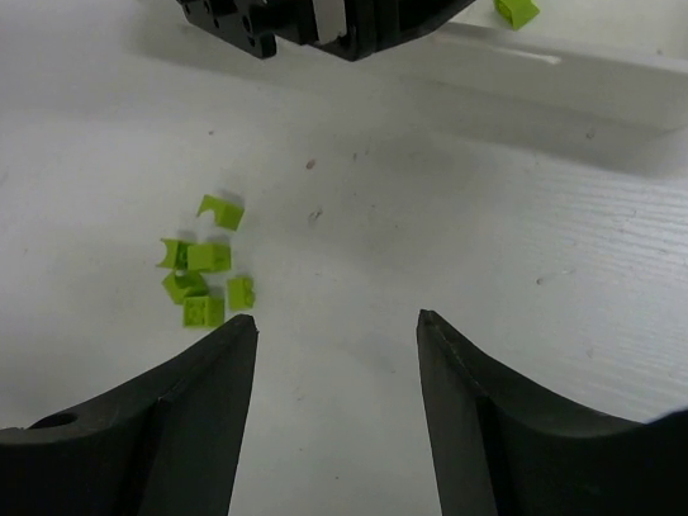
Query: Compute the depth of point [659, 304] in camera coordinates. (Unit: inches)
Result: 7.2in
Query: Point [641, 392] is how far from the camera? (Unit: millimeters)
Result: 182mm
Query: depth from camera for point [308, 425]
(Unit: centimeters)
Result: 23.6cm
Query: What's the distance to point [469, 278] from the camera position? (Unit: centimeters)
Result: 21.4cm
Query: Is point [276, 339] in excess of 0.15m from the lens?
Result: yes
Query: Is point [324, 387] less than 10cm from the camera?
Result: no
